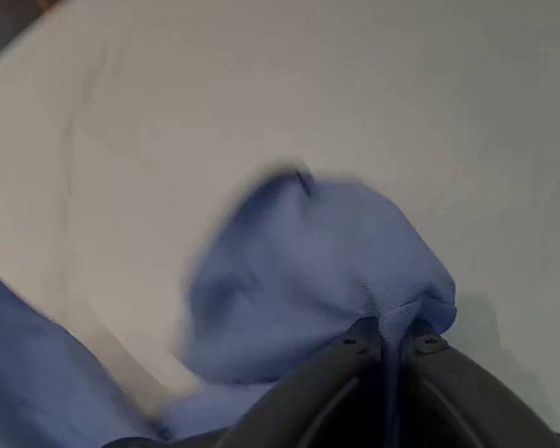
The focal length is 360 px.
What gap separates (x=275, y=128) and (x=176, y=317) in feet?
0.625

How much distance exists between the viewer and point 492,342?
0.629 ft

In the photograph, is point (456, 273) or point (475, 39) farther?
point (475, 39)

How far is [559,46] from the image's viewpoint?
30.9 centimetres

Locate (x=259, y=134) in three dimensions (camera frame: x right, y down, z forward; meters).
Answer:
(-0.021, -0.083, 0.341)

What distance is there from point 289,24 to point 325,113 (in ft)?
0.666

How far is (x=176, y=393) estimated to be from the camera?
0.234 metres

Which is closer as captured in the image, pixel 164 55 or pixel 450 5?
pixel 450 5

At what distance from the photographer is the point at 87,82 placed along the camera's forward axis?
509 mm

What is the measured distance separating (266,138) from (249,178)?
0.047 metres

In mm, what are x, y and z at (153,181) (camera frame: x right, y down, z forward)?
(-124, -36, 343)

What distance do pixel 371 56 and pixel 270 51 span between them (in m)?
0.129

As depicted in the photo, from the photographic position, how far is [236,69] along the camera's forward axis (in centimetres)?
41.4

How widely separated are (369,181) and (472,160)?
0.088 meters

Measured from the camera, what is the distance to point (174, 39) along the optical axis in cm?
50.7

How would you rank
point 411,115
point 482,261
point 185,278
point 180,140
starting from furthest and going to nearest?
point 180,140 → point 411,115 → point 185,278 → point 482,261

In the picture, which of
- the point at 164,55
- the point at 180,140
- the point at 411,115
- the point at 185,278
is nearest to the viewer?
the point at 185,278

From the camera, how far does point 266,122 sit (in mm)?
347

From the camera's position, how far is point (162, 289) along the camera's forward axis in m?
0.280

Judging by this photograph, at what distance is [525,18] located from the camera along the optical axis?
1.158 ft

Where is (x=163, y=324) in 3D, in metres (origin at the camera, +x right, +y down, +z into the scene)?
(-0.090, 0.074, 0.264)

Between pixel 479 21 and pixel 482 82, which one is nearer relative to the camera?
pixel 482 82

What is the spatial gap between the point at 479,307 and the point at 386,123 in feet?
0.600
